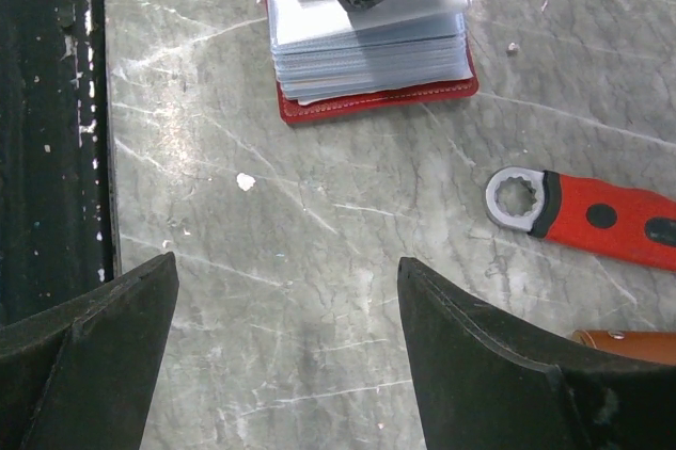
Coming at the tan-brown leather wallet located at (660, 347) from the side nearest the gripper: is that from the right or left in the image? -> left
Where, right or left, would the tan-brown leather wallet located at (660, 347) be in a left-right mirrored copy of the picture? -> left
